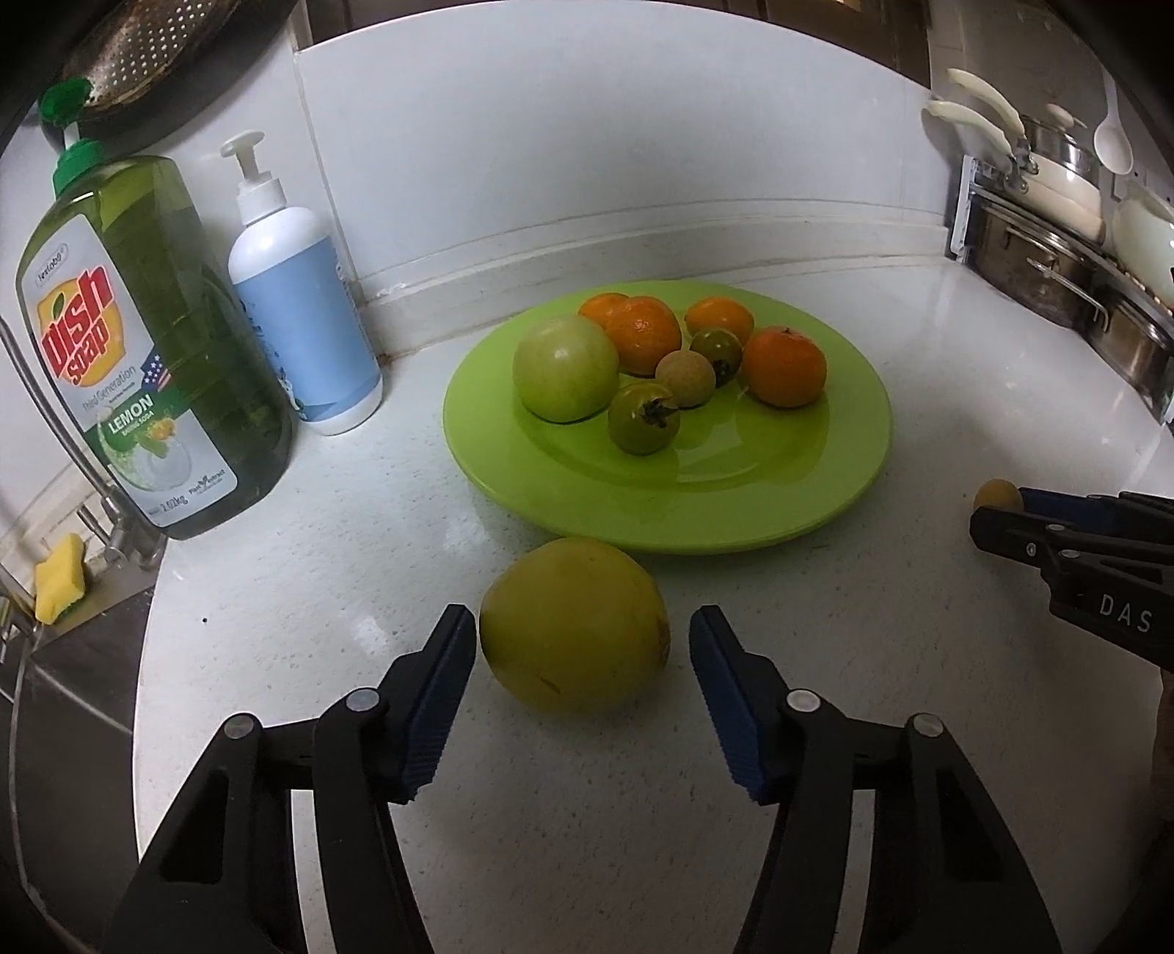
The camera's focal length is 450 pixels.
Is the large yellow-green fruit at (x=572, y=624)'s width under 8 cm?
Yep
What distance separates the green plate at (x=748, y=475) from the camera, in cm? Round it. Tell me briefly.
About 17 cm from the camera.
